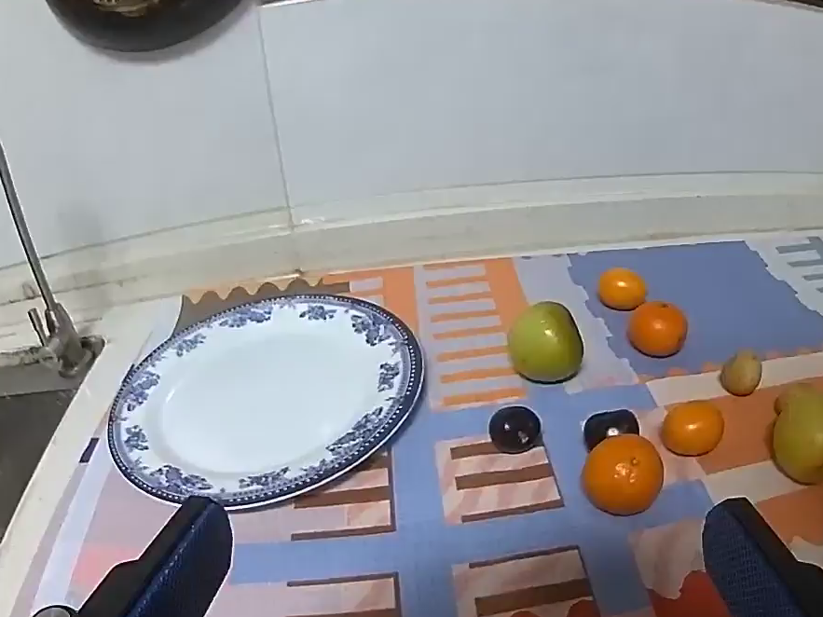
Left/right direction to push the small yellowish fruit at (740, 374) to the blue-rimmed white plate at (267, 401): left.
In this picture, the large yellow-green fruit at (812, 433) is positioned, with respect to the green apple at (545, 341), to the right.
